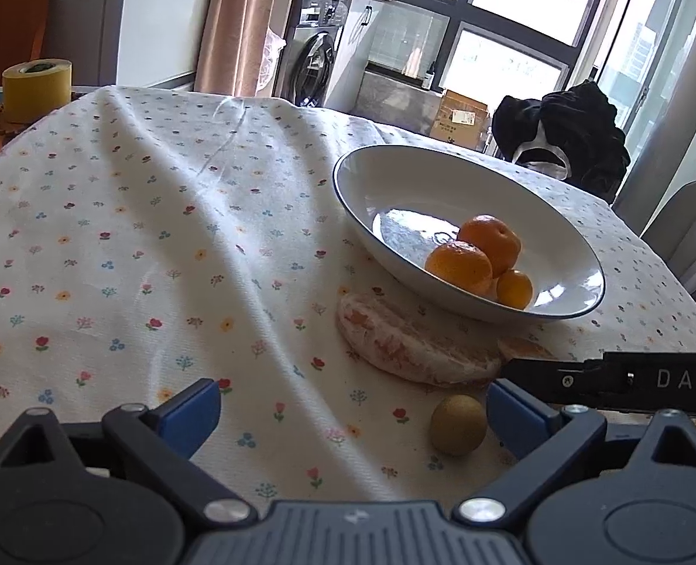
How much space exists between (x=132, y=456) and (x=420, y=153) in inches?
13.25

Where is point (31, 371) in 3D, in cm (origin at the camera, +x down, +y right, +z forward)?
(3.9, -13.7, 14.9)

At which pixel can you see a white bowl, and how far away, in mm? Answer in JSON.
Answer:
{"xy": [360, 165], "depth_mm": 318}

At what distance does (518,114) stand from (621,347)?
106.5cm

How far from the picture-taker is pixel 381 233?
29.5cm

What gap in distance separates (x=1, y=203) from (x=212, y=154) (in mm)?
180

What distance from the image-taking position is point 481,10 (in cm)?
223.0

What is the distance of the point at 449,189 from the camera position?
1.174 feet

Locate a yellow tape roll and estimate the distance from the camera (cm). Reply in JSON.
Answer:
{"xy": [38, 89], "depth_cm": 31.5}

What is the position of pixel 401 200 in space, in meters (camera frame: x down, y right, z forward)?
(-0.064, 0.042, 0.333)

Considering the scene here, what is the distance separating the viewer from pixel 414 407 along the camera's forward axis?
196mm

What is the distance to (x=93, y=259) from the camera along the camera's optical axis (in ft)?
0.690

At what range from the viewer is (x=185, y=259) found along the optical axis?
22.8cm

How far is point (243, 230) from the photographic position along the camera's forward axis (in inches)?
10.55

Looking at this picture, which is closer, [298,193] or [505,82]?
[298,193]

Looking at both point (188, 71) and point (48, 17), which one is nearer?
point (48, 17)

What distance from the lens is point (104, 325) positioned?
0.181m

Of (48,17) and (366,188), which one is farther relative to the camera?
(48,17)

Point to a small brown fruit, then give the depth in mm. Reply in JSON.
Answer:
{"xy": [458, 426], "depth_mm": 172}

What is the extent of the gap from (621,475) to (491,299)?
212 mm
